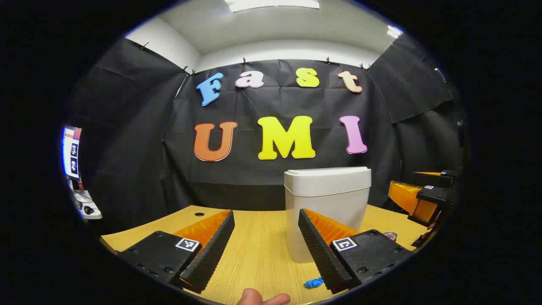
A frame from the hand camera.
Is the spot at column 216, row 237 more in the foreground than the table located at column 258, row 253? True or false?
true

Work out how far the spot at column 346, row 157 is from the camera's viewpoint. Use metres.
~0.759 m

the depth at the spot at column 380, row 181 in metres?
~0.636 m

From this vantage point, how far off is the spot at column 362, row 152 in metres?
~0.730 m

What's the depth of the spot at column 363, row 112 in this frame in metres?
~0.746 m

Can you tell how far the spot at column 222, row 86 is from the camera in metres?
~0.902 m

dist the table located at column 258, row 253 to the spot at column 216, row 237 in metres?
~0.337 m

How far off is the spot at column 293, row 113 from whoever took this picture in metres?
~0.878 m

